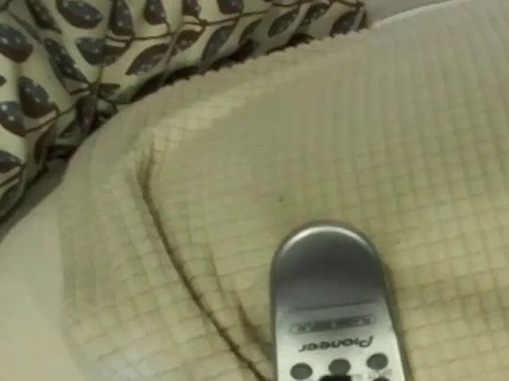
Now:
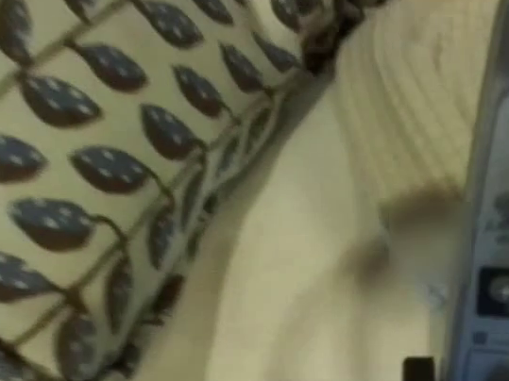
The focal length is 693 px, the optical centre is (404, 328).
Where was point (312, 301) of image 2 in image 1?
out of view
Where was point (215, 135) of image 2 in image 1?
out of view
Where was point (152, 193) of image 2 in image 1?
out of view
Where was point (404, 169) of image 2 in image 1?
[96, 271]
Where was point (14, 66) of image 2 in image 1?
out of view
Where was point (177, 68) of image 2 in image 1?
out of view
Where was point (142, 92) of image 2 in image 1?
out of view
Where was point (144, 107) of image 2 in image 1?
out of view
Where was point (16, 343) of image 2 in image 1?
out of view
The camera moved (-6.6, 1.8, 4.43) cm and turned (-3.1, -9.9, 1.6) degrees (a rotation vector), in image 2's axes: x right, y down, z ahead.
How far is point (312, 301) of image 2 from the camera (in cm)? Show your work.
In image 1: out of view, so can't triangulate
Depth ≈ 22.8 cm
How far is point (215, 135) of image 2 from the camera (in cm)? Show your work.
In image 1: out of view, so can't triangulate
Depth ≈ 21.2 cm
